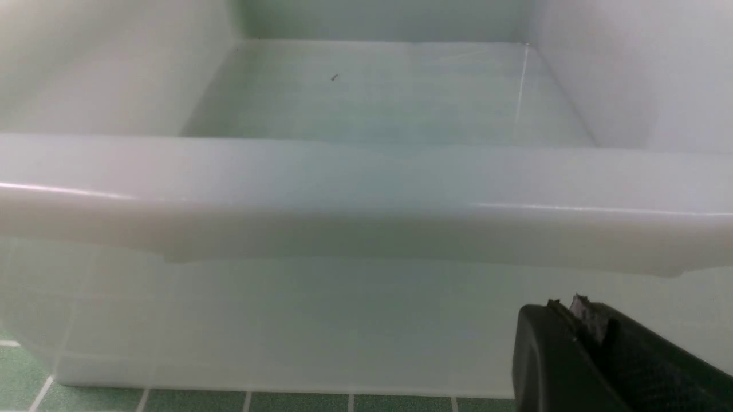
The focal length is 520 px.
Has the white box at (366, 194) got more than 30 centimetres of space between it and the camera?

nope

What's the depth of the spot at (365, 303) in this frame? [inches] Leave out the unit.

7.1

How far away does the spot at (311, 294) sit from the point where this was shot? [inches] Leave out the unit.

6.9

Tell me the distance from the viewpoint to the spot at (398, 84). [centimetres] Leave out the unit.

52.0

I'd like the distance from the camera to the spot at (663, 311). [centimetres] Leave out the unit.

17.0

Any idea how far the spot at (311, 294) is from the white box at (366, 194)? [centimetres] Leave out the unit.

5.1

